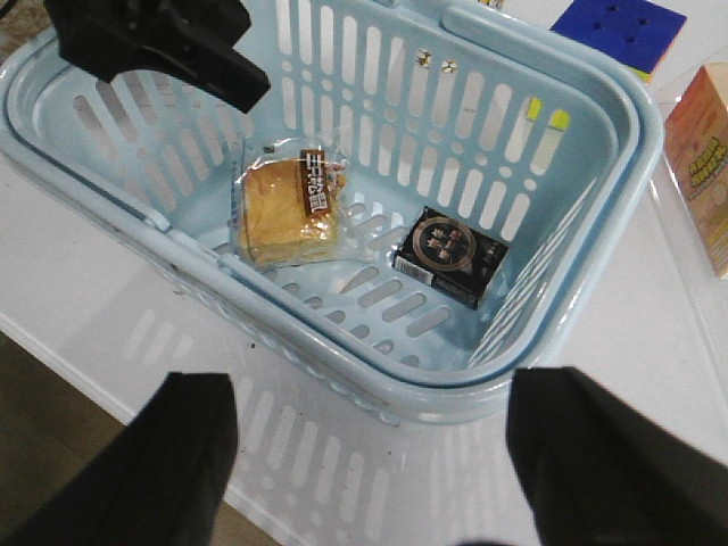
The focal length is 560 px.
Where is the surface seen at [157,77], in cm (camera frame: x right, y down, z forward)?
(-13.6, -12.2, 37.7)

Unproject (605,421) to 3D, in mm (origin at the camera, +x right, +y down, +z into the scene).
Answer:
(40, 26, 91)

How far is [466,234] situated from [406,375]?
23.5 centimetres

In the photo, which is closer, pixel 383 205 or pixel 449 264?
pixel 449 264

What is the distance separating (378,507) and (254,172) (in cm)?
25.8

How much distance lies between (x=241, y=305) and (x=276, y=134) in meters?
0.30

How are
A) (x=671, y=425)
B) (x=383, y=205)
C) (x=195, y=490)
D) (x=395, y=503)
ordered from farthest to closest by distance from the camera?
(x=383, y=205) → (x=671, y=425) → (x=395, y=503) → (x=195, y=490)

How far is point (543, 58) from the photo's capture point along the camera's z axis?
0.32 metres

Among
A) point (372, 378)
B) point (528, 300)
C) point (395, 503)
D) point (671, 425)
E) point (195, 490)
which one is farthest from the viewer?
point (671, 425)

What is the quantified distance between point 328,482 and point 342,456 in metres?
0.02

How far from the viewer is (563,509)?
0.09 m

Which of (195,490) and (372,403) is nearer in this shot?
(195,490)

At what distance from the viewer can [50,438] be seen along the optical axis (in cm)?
117.9

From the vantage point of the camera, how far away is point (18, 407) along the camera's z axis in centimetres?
121.1

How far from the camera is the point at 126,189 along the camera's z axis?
395mm

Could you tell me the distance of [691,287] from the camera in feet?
1.48

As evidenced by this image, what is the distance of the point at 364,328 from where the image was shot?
42.2 cm

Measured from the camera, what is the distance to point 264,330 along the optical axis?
238 mm

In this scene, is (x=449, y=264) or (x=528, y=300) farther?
(x=449, y=264)

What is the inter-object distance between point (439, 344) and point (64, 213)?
33.4 centimetres

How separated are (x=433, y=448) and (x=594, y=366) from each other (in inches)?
5.34

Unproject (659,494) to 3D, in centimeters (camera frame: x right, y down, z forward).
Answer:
(4.0, 3.1, 7.5)

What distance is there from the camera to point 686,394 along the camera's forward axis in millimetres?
407
